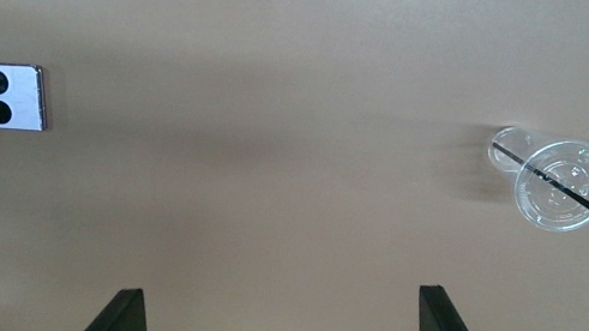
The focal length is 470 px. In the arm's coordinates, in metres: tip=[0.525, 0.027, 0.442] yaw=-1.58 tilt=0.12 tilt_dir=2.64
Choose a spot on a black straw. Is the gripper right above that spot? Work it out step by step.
Black straw: pixel (563, 188)
Going straight down, the gripper lands at: (321, 96)
Error right in the image ≈ 0.258 m
Error up in the image ≈ -0.080 m
Image right, in the arm's axes = (cos(yaw), sin(yaw)) = (cos(-1.58), sin(-1.58)) = (-0.009, -1.000)
Image up, in the arm's axes = (-sin(yaw), cos(yaw)) = (1.000, -0.009)
Move = error right * image right + error up * image up = 0.258 * (-0.009, -1.000) + (-0.080) * (1.000, -0.009) = (-0.082, -0.257) m
Target = tip + move = (0.525, 0.027) + (-0.082, -0.257) = (0.443, -0.230) m
Distance to move = sqrt((-0.082)^2 + (-0.257)^2) = 0.270 m
Lined up (within 0.02 m)? 0.270 >= 0.02, so no
